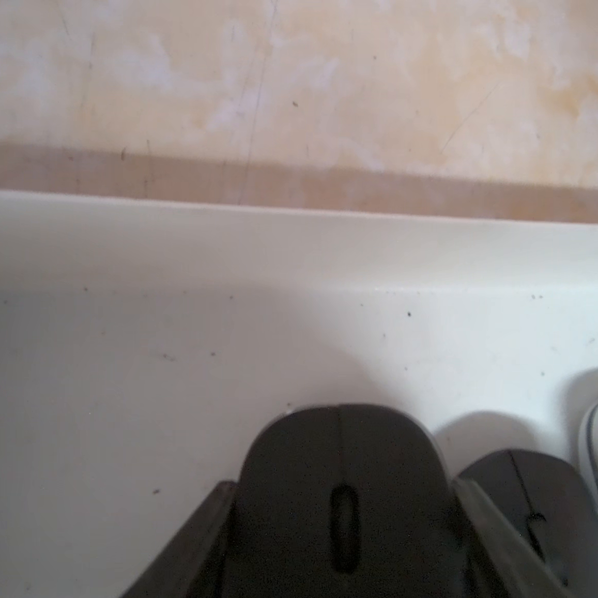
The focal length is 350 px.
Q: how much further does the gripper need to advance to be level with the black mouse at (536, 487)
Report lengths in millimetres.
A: 6 mm forward.
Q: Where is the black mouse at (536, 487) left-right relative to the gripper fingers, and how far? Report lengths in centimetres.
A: About 5.7 cm to the right.
